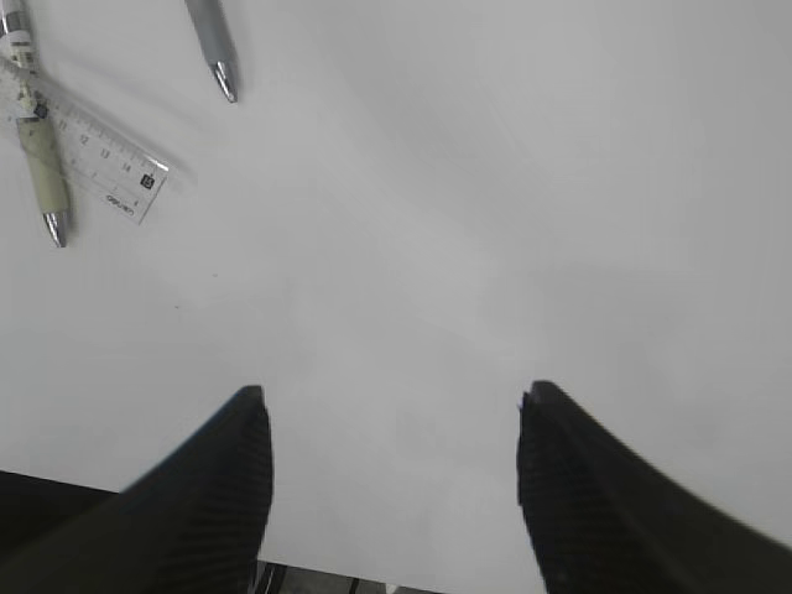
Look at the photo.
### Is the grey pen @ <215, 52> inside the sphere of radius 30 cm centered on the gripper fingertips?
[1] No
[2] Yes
2

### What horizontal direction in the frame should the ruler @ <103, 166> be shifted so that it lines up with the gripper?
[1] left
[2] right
2

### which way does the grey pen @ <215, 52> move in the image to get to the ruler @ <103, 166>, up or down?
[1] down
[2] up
1

